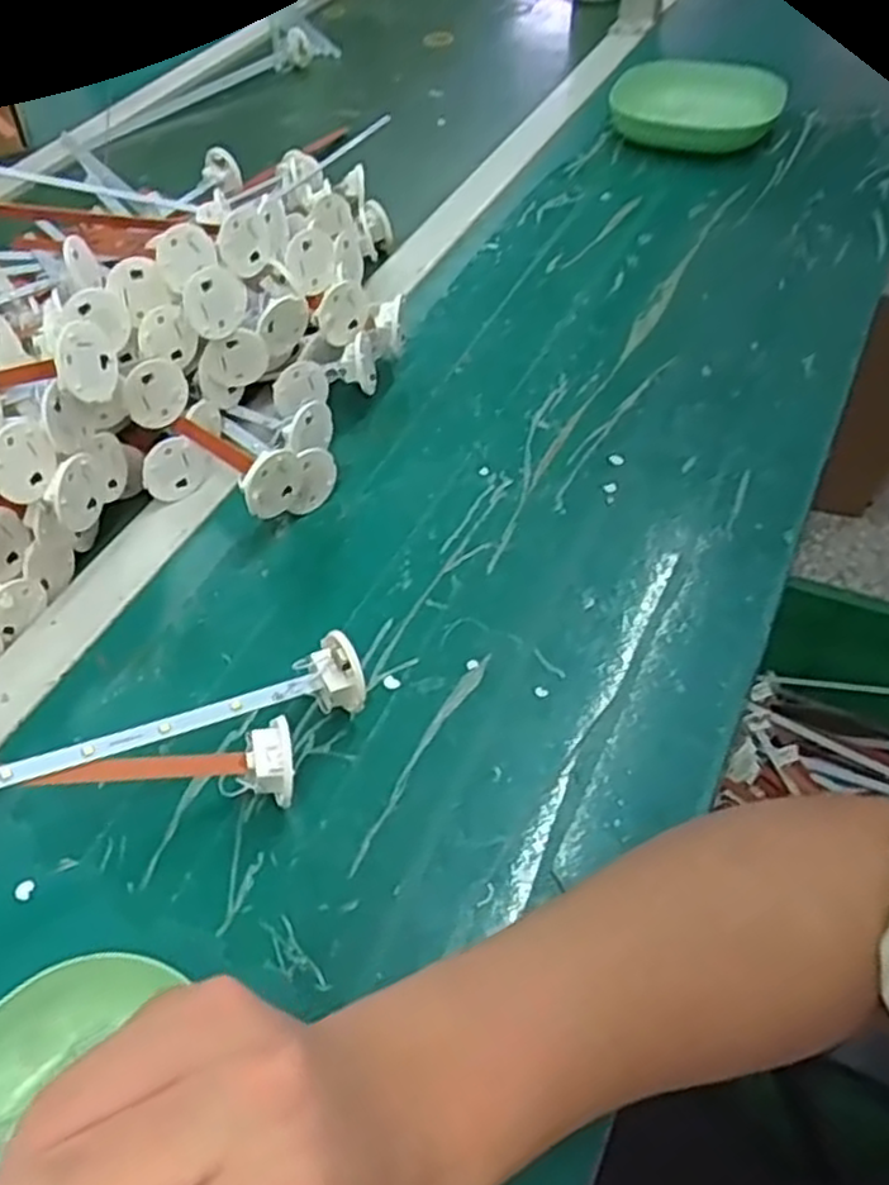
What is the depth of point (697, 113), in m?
0.705
